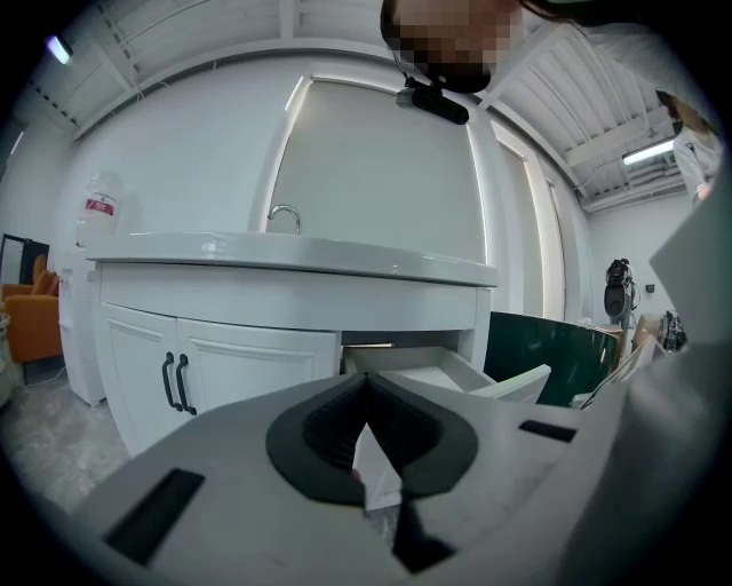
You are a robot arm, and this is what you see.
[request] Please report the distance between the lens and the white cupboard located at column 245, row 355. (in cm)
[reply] approximately 23.6 centimeters
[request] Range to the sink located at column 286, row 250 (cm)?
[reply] approximately 23.4 centimeters
